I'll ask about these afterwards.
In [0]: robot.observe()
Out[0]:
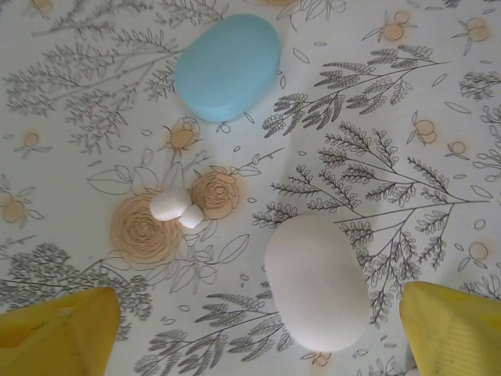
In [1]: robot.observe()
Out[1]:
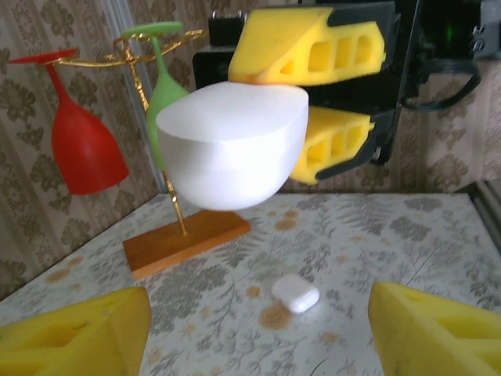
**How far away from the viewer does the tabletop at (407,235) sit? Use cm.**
46.2 cm.

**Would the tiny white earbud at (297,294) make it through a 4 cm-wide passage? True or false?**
False.

